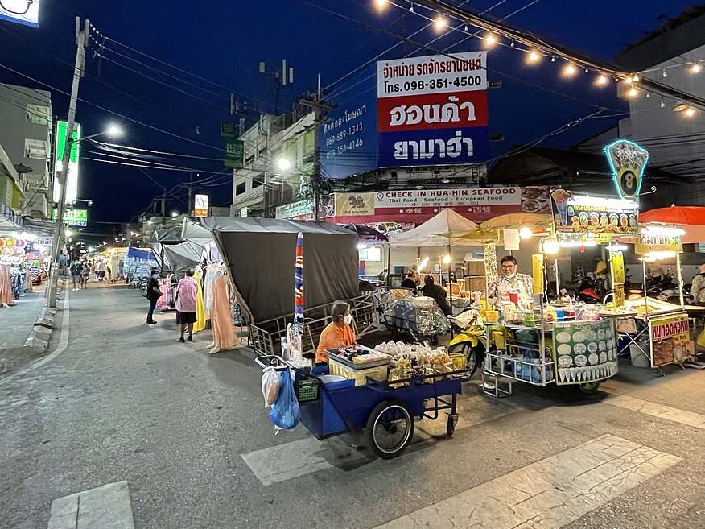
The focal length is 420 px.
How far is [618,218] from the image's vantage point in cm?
824

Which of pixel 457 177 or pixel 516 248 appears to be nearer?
pixel 516 248

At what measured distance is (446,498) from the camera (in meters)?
4.04

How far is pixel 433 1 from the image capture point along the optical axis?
6.05 m

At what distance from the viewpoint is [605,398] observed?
6.89 m

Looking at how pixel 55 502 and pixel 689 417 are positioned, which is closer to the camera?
pixel 55 502

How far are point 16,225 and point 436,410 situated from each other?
1590 cm

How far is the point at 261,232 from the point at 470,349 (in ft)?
19.1

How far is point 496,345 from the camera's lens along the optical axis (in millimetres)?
7398

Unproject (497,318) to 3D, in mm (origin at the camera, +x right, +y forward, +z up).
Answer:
(2646, 7827, -933)

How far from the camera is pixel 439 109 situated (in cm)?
1978

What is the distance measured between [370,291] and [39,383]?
29.9 ft

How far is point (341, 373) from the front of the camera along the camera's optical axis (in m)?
5.14

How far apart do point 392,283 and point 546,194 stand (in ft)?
27.2

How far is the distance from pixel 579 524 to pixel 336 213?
1780 centimetres

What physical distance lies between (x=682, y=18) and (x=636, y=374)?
95.3ft

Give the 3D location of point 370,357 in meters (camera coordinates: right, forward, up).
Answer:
(0.21, 5.03, -1.05)

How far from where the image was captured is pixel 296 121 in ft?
95.7

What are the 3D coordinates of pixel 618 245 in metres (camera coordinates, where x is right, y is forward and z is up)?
(5.78, 9.14, 0.47)

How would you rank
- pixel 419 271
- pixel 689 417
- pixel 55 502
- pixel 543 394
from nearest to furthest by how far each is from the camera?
1. pixel 55 502
2. pixel 689 417
3. pixel 543 394
4. pixel 419 271

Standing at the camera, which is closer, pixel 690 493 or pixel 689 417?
pixel 690 493

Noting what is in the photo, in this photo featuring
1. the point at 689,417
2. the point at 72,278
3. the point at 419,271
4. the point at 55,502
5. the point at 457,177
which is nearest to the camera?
the point at 55,502

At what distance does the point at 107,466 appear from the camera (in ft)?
15.4
